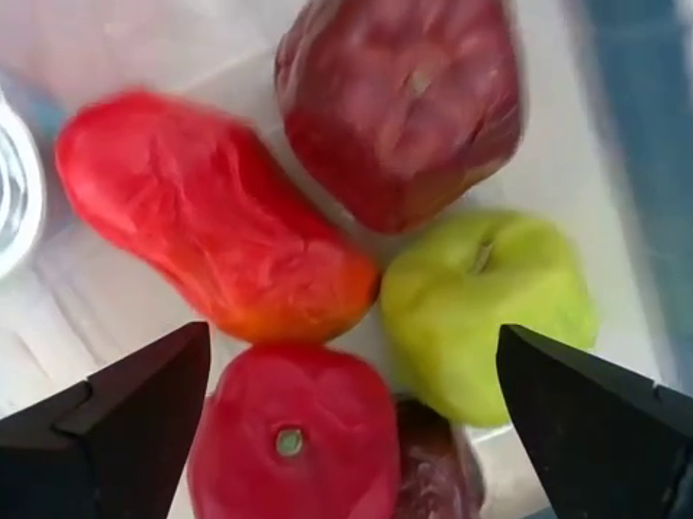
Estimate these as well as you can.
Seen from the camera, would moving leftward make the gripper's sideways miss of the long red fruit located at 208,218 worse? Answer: no
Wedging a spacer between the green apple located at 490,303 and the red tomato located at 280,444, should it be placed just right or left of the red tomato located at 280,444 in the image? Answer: right
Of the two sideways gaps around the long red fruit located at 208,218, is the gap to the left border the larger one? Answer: no
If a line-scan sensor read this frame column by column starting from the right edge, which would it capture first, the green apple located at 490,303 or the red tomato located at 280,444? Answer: the green apple
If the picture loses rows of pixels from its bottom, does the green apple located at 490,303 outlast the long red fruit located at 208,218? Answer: no
